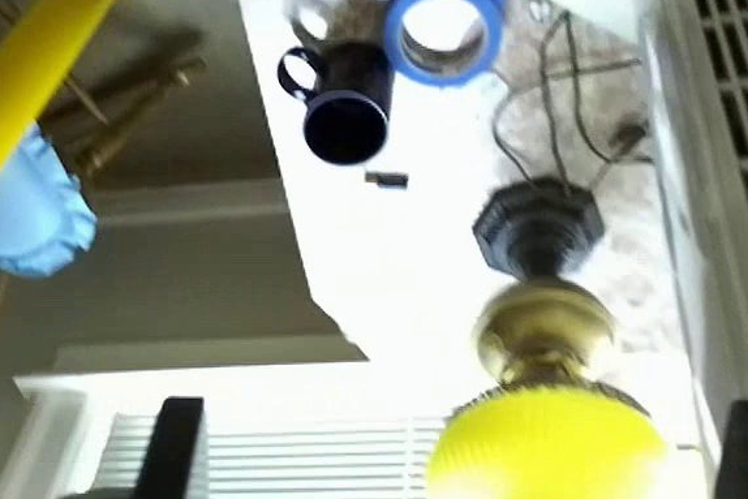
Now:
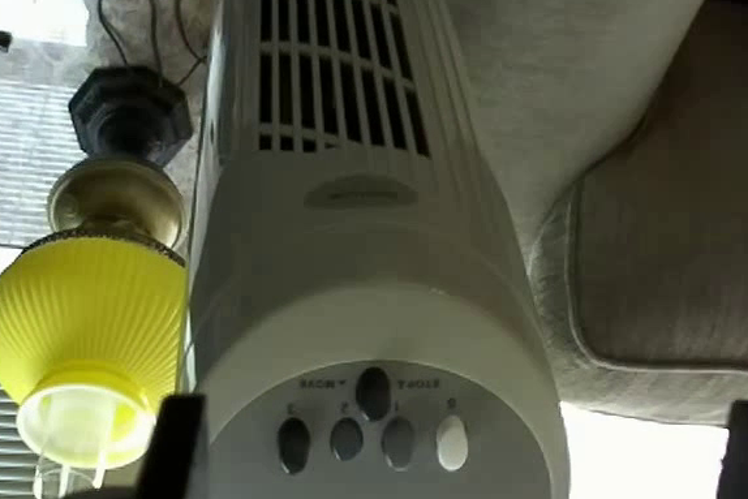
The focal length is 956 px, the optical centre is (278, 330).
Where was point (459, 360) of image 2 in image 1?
out of view
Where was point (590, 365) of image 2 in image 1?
out of view
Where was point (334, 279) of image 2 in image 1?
out of view
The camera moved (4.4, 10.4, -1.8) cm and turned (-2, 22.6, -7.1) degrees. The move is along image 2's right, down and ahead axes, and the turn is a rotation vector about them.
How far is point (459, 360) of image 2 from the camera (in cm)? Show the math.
Same point in image 1: out of view, so can't triangulate
Depth by eye ~ 31.1 cm
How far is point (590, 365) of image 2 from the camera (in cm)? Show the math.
Same point in image 1: out of view, so can't triangulate
Depth by eye ~ 94.2 cm
